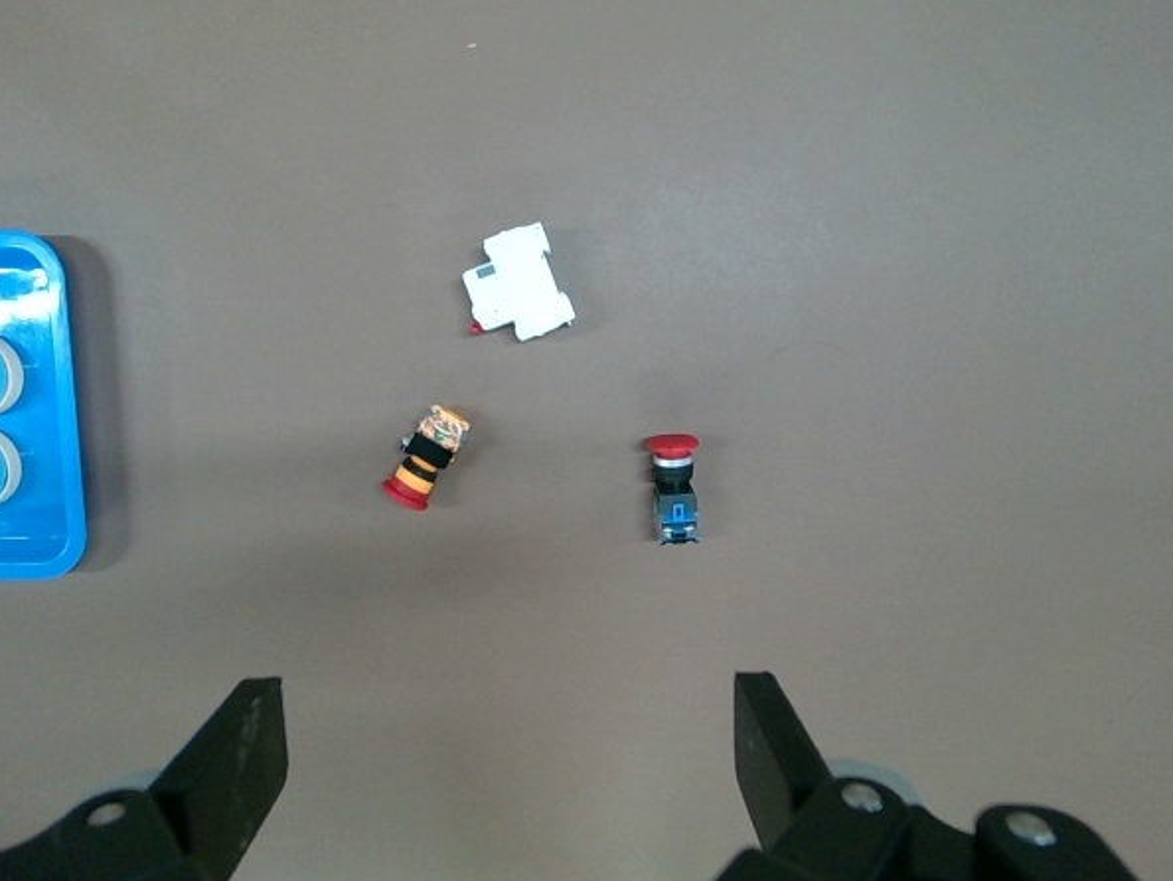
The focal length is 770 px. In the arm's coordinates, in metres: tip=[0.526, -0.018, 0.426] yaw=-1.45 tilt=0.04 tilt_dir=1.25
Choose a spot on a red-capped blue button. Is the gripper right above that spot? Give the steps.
Red-capped blue button: pixel (672, 484)
Spot straight below the gripper: (562, 433)
Offset right in the image ~ 0.081 m
Offset up in the image ~ -0.035 m
Image right, in the arm's axes = (cos(yaw), sin(yaw)) = (cos(-1.45), sin(-1.45)) = (0.121, -0.993)
Image up, in the arm's axes = (-sin(yaw), cos(yaw)) = (0.993, 0.121)
Move = offset right * image right + offset up * image up = 0.081 * (0.121, -0.993) + (-0.035) * (0.993, 0.121) = (-0.025, -0.085) m
Target = tip + move = (0.526, -0.018) + (-0.025, -0.085) = (0.501, -0.103) m
Distance to move = sqrt((-0.025)**2 + (-0.085)**2) = 0.089 m
Lined up (within 0.02 m)? 0.089 >= 0.02, so no
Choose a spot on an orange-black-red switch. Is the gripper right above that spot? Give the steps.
Orange-black-red switch: pixel (425, 459)
Spot straight below the gripper: (562, 433)
Offset right in the image ~ -0.102 m
Offset up in the image ~ -0.015 m
Image right, in the arm's axes = (cos(yaw), sin(yaw)) = (cos(-1.45), sin(-1.45)) = (0.121, -0.993)
Image up, in the arm's axes = (-sin(yaw), cos(yaw)) = (0.993, 0.121)
Move = offset right * image right + offset up * image up = -0.102 * (0.121, -0.993) + (-0.015) * (0.993, 0.121) = (-0.027, 0.099) m
Target = tip + move = (0.526, -0.018) + (-0.027, 0.099) = (0.499, 0.081) m
Distance to move = sqrt((-0.027)**2 + 0.099**2) = 0.103 m
Lined up (within 0.02 m)? 0.103 >= 0.02, so no
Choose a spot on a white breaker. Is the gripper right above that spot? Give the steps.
White breaker: pixel (516, 287)
Spot straight below the gripper: (562, 433)
Offset right in the image ~ -0.031 m
Offset up in the image ~ 0.110 m
Image right, in the arm's axes = (cos(yaw), sin(yaw)) = (cos(-1.45), sin(-1.45)) = (0.121, -0.993)
Image up, in the arm's axes = (-sin(yaw), cos(yaw)) = (0.993, 0.121)
Move = offset right * image right + offset up * image up = -0.031 * (0.121, -0.993) + 0.110 * (0.993, 0.121) = (0.105, 0.044) m
Target = tip + move = (0.526, -0.018) + (0.105, 0.044) = (0.631, 0.026) m
Distance to move = sqrt(0.105**2 + 0.044**2) = 0.114 m
Lined up (within 0.02 m)? 0.114 >= 0.02, so no
